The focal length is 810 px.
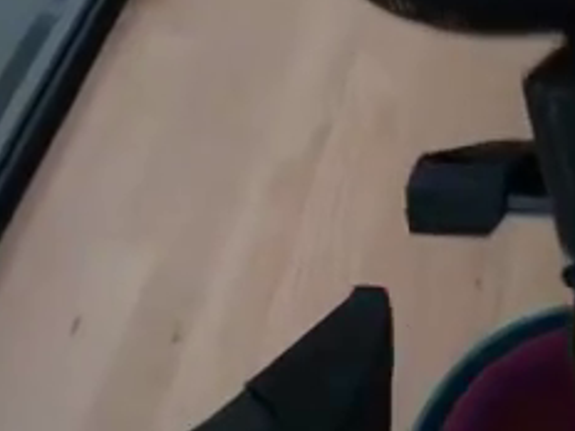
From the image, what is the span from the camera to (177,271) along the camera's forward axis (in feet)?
1.664

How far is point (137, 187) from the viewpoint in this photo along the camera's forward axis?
0.556 metres

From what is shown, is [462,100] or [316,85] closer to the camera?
[462,100]

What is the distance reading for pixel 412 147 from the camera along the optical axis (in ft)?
1.593

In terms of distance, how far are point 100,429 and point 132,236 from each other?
0.124m

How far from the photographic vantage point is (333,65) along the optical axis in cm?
54.6

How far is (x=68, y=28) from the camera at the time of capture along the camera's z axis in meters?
0.650

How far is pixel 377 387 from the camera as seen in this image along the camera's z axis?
86 millimetres

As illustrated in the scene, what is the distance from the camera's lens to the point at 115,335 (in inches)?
19.72

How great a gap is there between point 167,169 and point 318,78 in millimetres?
118

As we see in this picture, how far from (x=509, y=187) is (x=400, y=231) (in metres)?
0.272

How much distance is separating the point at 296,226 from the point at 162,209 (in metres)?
0.098

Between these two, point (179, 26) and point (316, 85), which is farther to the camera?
point (179, 26)

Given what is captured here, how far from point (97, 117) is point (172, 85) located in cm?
5.9

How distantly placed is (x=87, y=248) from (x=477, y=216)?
39.2 cm

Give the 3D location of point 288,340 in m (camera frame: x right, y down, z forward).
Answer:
(0.002, 0.069, 0.452)

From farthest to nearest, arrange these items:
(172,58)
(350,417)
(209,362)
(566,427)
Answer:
(172,58) → (209,362) → (566,427) → (350,417)

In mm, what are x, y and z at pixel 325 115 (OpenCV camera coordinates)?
(26, -66, 526)

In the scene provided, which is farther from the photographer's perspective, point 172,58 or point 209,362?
point 172,58

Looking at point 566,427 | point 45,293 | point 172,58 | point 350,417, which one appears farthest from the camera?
point 172,58

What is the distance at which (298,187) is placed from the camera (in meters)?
0.504

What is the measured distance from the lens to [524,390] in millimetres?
282

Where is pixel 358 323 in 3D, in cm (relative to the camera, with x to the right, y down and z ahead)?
(0.8, 1.2, 9.4)
